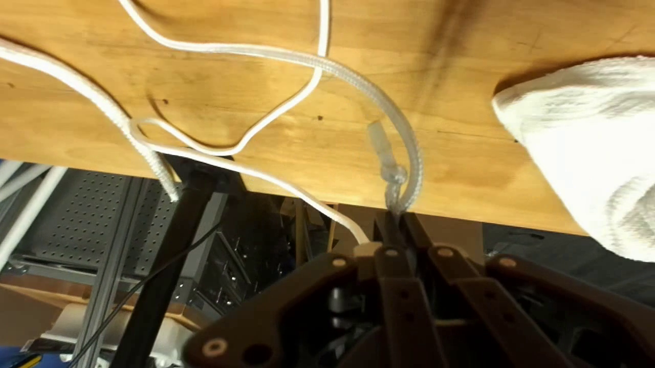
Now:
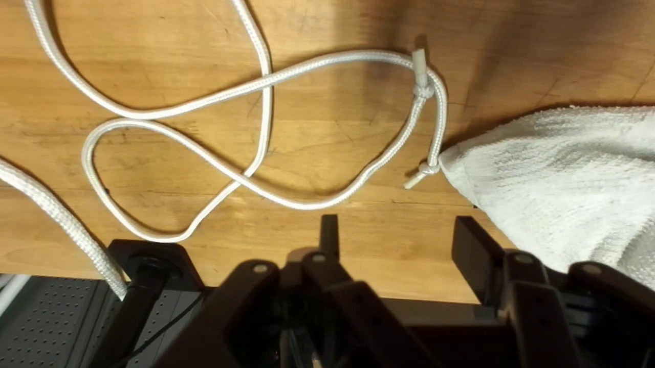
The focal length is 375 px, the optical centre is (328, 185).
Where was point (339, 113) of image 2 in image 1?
[403, 45]
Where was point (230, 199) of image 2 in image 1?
[282, 118]
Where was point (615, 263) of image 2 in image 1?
[636, 201]
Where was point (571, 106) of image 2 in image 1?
[638, 56]
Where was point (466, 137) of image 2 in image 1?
[525, 78]
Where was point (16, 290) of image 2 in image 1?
[57, 178]
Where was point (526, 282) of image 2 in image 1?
on the gripper
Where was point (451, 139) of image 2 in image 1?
[509, 78]
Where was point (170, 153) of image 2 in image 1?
[230, 71]
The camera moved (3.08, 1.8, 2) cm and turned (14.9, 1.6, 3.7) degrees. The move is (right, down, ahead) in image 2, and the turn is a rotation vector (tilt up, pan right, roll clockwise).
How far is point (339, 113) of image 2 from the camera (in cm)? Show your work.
Same point in image 1: (403, 45)
Lens distortion: small
With the camera's turn undone = (403, 45) rotated by (-14.9, -1.6, -3.7) degrees = (382, 145)
Shift in x = 382 - 339 = 43 px
Pixels from centre = 382 - 328 = 54 px
Depth = (focal length * move right - pixels from centre * move ahead) / shift = (375 * 3.08 - 54 * 2) / 43 = (1155 - 108) / 43 = 1047 / 43 = 24.3 cm
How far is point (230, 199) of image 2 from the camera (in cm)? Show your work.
Same point in image 1: (282, 118)
Lens distortion: small
With the camera's turn undone = (282, 118) rotated by (-14.9, -1.6, -3.7) degrees = (271, 220)
Shift in x = 271 - 230 = 41 px
Pixels from centre = 271 - 328 = -57 px
Depth = (focal length * move right - pixels from centre * move ahead) / shift = (375 * 3.08 - (-57) * 2) / 41 = (1155 - (-114)) / 41 = 1269 / 41 = 31.0 cm
